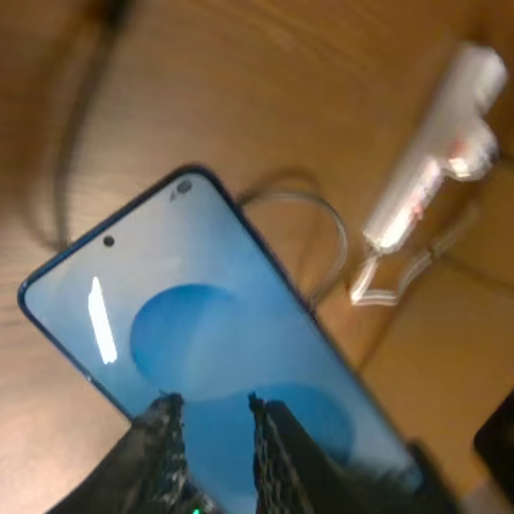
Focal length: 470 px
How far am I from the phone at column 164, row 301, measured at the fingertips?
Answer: About 6.3 cm.
